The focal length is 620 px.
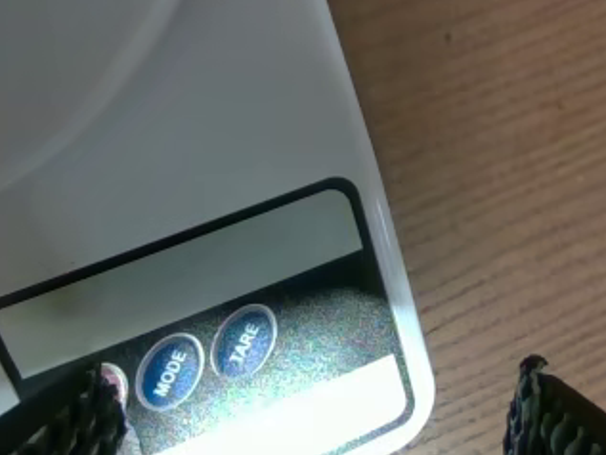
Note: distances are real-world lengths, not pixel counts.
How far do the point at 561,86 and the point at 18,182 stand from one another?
119mm

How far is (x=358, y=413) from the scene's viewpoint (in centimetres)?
12.7

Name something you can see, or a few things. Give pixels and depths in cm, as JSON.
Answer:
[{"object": "round MODE button", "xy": [171, 371], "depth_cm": 11.5}, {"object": "grey display strip", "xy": [180, 278], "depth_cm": 11.1}, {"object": "TARE button", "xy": [243, 343], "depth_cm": 11.7}]

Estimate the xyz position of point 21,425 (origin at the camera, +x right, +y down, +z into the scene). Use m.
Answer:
(-0.034, 0.024, 0.076)

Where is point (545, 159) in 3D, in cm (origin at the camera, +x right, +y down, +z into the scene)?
(5.8, -1.6, 14.6)

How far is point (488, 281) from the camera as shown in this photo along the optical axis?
0.147m

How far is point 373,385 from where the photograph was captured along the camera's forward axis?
0.126 meters

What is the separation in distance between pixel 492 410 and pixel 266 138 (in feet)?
0.298

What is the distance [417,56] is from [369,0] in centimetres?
1.6

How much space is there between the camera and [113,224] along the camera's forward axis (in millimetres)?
106

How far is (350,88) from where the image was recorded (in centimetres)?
11.2

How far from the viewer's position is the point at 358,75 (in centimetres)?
13.3

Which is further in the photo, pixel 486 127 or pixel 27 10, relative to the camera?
pixel 486 127

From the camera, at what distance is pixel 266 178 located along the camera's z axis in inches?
4.34

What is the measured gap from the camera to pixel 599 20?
14.4 cm

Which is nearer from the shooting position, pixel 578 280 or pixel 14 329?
pixel 14 329

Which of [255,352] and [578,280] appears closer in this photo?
[255,352]

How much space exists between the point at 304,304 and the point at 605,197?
0.277ft
